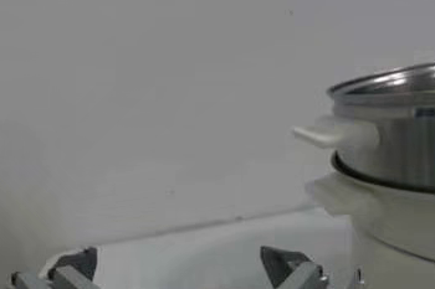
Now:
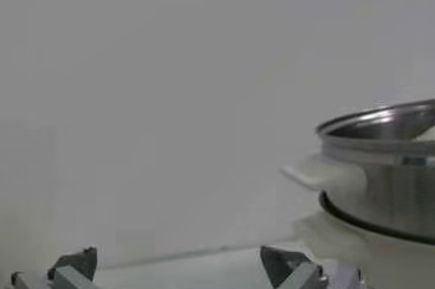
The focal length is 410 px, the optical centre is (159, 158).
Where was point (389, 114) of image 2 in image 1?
[403, 76]
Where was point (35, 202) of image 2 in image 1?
[49, 177]
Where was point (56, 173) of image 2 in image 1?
[69, 147]
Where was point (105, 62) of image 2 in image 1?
[114, 35]
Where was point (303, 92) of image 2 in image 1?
[315, 59]
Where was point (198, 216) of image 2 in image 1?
[210, 187]
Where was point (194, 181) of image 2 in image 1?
[206, 152]
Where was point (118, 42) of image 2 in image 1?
[127, 14]
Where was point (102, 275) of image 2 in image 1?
[117, 247]
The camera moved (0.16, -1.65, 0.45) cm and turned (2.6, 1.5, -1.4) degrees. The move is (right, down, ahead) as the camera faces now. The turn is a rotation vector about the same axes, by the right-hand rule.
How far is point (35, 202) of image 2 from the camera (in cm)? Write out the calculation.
Match in image 1: (49, 177)
Lens distortion: small
Without the rotation = (49, 177) rotated by (-2.6, -1.5, 1.4) degrees = (36, 193)
Shift in y = 193 - 202 = -9 px, too small to triangulate
Depth ≈ 70.2 cm
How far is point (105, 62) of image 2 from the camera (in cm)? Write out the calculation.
Match in image 1: (114, 35)
Lens distortion: small
Without the rotation = (114, 35) rotated by (-2.6, -1.5, 1.4) degrees = (107, 53)
Shift in y = 53 - 62 = -9 px, too small to triangulate
Depth ≈ 66.0 cm
